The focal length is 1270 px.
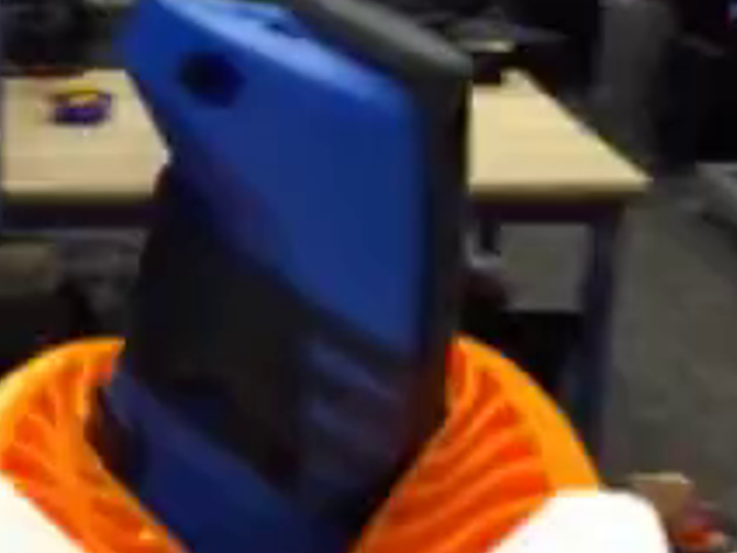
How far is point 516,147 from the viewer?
97.82 inches

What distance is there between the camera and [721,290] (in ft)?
12.372

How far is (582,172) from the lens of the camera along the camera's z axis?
2.359m

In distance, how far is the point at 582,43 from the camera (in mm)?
5753

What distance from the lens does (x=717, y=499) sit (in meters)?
2.695

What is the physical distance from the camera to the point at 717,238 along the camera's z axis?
13.630 feet
